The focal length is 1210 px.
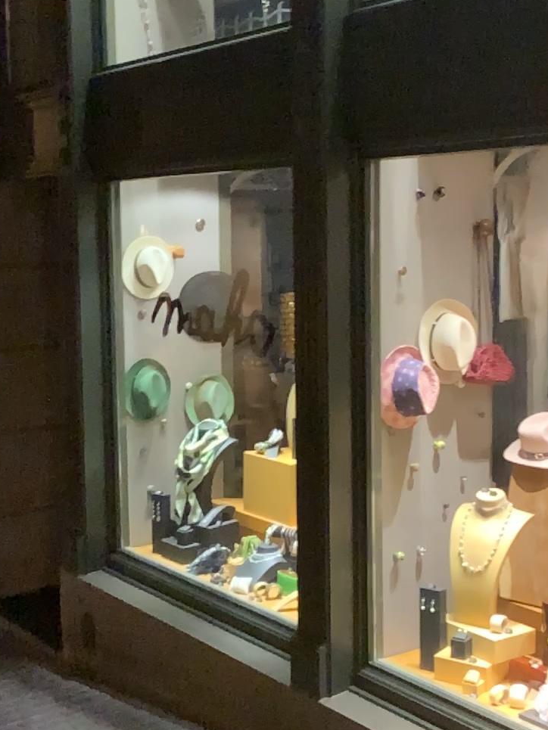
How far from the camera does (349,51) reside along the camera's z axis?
4058mm

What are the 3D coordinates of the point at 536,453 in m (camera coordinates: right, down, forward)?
(0.97, 0.33, 4.48)

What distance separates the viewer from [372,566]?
14.6 ft

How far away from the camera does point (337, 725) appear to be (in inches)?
165

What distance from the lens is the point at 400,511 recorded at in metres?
4.50

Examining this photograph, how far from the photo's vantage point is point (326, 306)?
4.25 meters

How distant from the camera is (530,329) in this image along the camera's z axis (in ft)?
15.3

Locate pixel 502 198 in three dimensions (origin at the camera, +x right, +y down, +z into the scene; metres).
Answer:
(0.87, -0.63, 4.57)

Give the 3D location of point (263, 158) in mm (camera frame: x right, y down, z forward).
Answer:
(-38, -811, 4741)

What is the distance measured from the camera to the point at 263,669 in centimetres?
465

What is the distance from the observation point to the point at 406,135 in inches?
153

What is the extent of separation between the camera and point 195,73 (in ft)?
16.0
